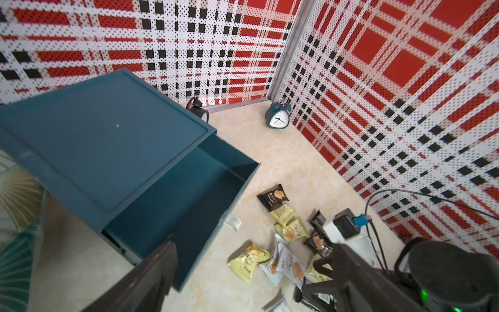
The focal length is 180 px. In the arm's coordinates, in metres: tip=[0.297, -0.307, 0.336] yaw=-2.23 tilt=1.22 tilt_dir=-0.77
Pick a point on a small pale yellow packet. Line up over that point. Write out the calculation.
Small pale yellow packet: at (243, 264)
Going straight down, the gripper lands at: (202, 302)
Gap right in the image ≈ 0.072 m
Gap up in the image ≈ 0.057 m
Image right, in the arm's axes = (cos(yaw), sin(yaw)) = (cos(-2.23), sin(-2.23)) = (-0.612, -0.790)
Image up, in the arm's axes = (-sin(yaw), cos(yaw)) = (0.790, -0.612)
Move = gap right * image right + gap up * image up = 0.072 * (-0.612, -0.790) + 0.057 * (0.790, -0.612) = (0.001, -0.092) m
Goal = tip + move = (0.297, -0.307) + (0.001, -0.092) = (0.298, -0.399) m
Distance to move = sqrt(0.001^2 + (-0.092)^2) = 0.092 m
Lined up before moving (within 0.02 m)? 0.092 >= 0.02, so no
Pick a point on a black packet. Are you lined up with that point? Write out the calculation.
Black packet: at (271, 202)
Going straight down, the gripper lands at: (202, 302)
Gap right in the image ≈ 0.146 m
Gap up in the image ≈ 0.200 m
Image right, in the arm's axes = (cos(yaw), sin(yaw)) = (cos(-2.23), sin(-2.23)) = (-0.612, -0.790)
Image up, in the arm's axes = (-sin(yaw), cos(yaw)) = (0.790, -0.612)
Move = gap right * image right + gap up * image up = 0.146 * (-0.612, -0.790) + 0.200 * (0.790, -0.612) = (0.069, -0.238) m
Goal = tip + move = (0.297, -0.307) + (0.069, -0.238) = (0.366, -0.545) m
Distance to move = sqrt(0.069^2 + (-0.238)^2) = 0.248 m
Lined up (within 0.02 m)? 0.248 >= 0.02, so no
